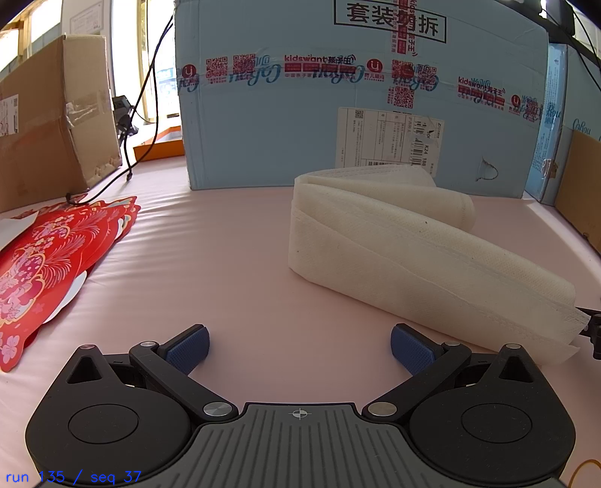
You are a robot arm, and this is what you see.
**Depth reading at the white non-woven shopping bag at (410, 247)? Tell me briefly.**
The depth is 0.141 meters.

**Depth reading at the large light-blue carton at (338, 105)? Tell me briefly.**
Maybe 0.270 meters.

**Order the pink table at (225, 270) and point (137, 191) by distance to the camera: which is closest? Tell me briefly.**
the pink table at (225, 270)

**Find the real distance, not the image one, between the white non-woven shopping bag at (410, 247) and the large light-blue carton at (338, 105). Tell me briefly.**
The distance is about 0.206 meters.

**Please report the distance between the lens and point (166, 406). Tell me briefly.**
About 0.057 meters.

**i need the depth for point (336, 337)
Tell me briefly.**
Approximately 0.156 meters.

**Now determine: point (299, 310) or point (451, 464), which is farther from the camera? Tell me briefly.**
Point (299, 310), it's more distant.

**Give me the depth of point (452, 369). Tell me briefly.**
Roughly 0.072 meters.

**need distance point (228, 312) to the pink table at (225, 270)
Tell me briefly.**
Straight line: 0.042 meters.

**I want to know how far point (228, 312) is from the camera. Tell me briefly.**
About 0.172 meters.

